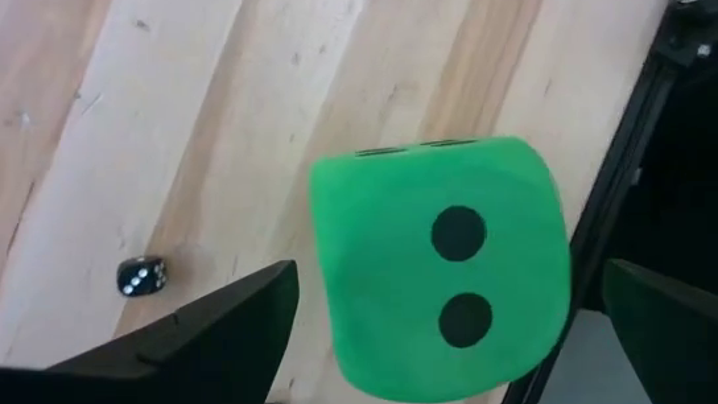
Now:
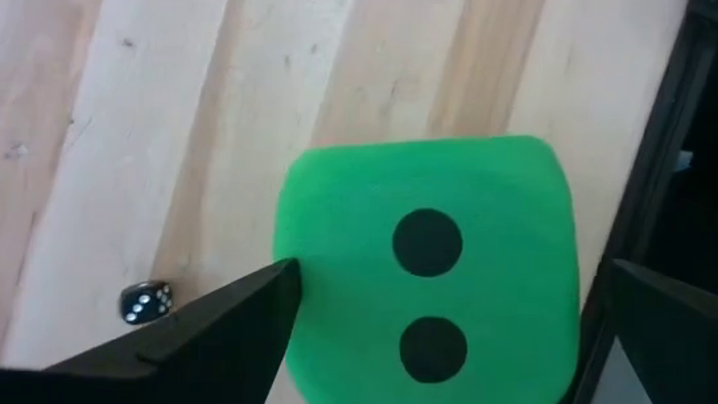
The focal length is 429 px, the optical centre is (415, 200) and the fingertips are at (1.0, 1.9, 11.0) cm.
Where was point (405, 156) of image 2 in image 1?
[434, 160]
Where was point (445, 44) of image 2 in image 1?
[442, 57]
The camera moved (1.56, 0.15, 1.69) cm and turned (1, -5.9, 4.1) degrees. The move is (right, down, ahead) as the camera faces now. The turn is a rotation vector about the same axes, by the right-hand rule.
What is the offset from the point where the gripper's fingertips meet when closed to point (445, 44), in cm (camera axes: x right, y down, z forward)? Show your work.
Same point in image 1: (442, 57)
Lens distortion: small
With the camera's turn undone = (442, 57) rotated by (-1, 5.9, -4.1) degrees = (476, 61)
Shift in x = 476 - 445 = 31 px
Pixels from centre = 476 - 415 = 61 px
Depth = (focal length * move right - pixels from centre * move ahead) / shift = (429 * 1.56 - 61 * 1.69) / 31 = (669.24 - 103.09) / 31 = 566.15 / 31 = 18.3 cm
Right of the camera = (x - centre x) * depth / focal length = (445 - 415) * 18.3 / 429 = 1.3 cm
Down from the camera = (y - centre y) * depth / focal length = (44 - 200) * 18.3 / 429 = -6.7 cm
Offset = (right, down, depth) - fingertips = (1.3, -6.7, 18.3) - (1.0, 1.9, 11.0) = (0.3, -8.6, 7.3) cm
Between the fingers? no
